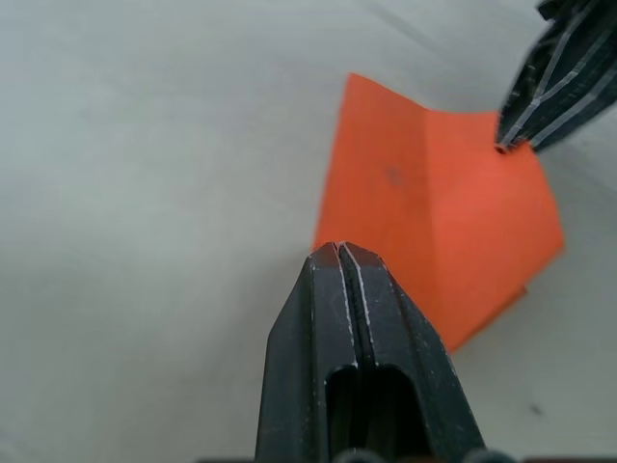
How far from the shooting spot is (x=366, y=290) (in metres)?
0.068

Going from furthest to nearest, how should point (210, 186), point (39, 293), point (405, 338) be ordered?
1. point (210, 186)
2. point (39, 293)
3. point (405, 338)

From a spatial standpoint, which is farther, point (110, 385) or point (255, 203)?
point (255, 203)

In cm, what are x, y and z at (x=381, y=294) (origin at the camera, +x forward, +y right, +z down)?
(6.8, 1.3, 1.1)

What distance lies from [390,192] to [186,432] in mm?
91

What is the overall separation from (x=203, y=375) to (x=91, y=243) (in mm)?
44

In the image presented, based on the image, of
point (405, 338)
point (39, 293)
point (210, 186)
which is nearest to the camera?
point (405, 338)

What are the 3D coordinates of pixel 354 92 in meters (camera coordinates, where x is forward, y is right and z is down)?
(0.156, 0.019, -0.057)

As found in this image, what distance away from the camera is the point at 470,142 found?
144 millimetres

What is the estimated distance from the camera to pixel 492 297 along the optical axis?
0.105m

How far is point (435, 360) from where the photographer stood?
0.200ft

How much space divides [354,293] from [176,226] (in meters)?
0.058

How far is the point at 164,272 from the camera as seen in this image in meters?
0.096

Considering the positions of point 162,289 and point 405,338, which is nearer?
point 405,338

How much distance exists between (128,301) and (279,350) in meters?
0.047

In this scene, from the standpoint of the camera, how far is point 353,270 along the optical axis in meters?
0.074

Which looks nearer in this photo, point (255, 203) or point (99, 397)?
point (99, 397)

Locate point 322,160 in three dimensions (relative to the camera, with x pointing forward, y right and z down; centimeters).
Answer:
(12.9, 0.5, -2.4)

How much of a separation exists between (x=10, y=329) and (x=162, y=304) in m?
0.031

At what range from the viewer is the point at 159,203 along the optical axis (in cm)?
10.6

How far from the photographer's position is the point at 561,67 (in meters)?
0.127

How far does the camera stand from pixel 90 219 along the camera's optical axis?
0.323 feet

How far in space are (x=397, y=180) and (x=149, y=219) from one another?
80 mm
